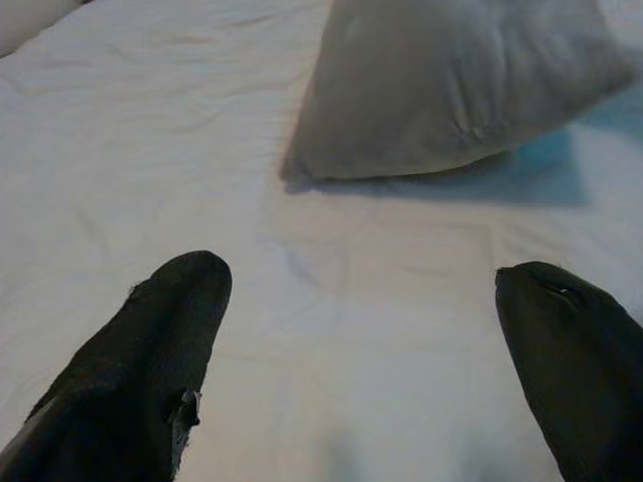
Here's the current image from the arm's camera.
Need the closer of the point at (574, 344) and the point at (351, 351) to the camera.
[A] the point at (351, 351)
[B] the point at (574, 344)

[B] the point at (574, 344)

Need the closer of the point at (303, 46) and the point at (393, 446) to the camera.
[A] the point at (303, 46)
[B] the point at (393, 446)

[B] the point at (393, 446)

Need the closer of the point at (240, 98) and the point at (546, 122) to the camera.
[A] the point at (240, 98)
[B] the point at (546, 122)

[B] the point at (546, 122)

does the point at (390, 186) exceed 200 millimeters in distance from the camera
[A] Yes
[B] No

[A] Yes

